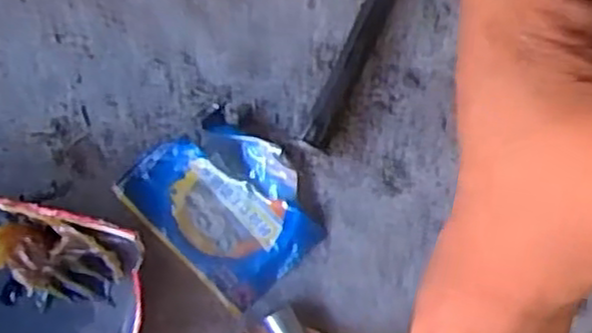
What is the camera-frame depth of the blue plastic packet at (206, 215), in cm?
49.9
